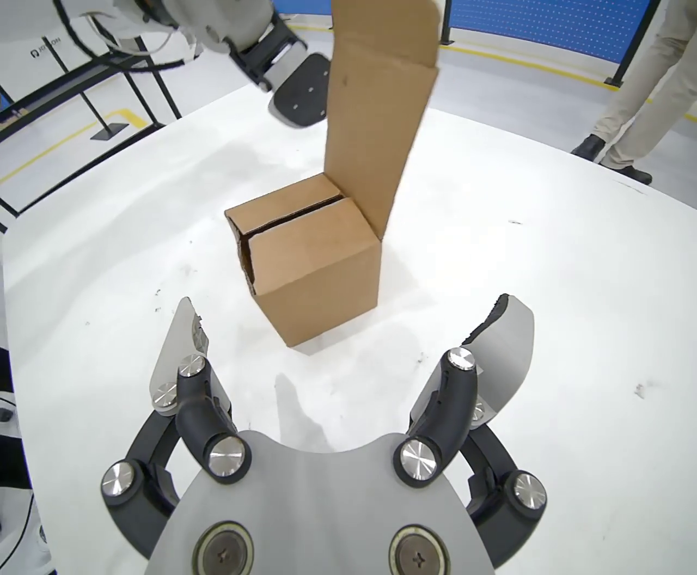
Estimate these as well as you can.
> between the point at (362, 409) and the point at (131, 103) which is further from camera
The point at (131, 103)
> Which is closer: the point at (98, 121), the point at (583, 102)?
The point at (583, 102)
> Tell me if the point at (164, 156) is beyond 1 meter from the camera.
No
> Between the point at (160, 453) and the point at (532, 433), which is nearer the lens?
The point at (160, 453)
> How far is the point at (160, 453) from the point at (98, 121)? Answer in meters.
3.523 meters
